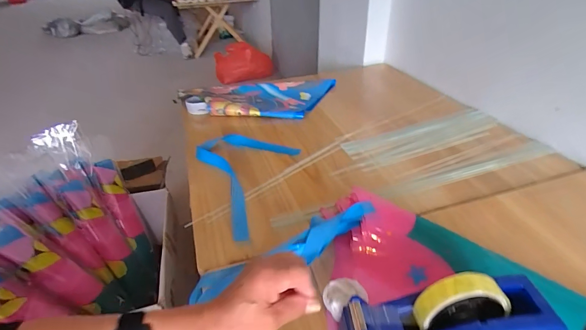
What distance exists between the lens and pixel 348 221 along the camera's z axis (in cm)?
53.2

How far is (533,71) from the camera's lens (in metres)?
1.58

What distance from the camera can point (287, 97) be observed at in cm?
106.9

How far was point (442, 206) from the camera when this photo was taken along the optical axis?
1.963 ft

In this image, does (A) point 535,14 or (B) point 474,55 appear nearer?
(A) point 535,14

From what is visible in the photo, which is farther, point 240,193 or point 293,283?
point 240,193

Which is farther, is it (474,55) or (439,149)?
(474,55)

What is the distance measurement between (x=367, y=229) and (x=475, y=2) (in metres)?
1.34

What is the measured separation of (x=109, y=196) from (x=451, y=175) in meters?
0.74

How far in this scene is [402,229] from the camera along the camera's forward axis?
1.657ft

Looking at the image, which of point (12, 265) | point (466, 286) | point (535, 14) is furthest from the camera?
point (535, 14)

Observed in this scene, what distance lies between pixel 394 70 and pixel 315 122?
1.502 feet

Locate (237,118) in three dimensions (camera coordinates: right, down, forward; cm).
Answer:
(-15.9, -13.2, 96.3)

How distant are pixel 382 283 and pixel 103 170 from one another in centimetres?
64.7

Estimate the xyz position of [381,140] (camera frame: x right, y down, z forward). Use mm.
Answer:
(212, -59, 809)

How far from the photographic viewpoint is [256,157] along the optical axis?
785mm

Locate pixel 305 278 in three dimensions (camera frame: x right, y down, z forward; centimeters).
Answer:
(1.2, 11.1, 33.0)

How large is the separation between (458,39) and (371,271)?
145.8cm

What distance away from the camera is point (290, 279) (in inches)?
12.60

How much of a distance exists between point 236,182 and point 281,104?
401 mm

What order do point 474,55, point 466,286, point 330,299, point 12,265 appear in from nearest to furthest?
point 466,286, point 330,299, point 12,265, point 474,55

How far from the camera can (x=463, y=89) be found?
173.0 centimetres

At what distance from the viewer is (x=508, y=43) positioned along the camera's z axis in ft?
4.96
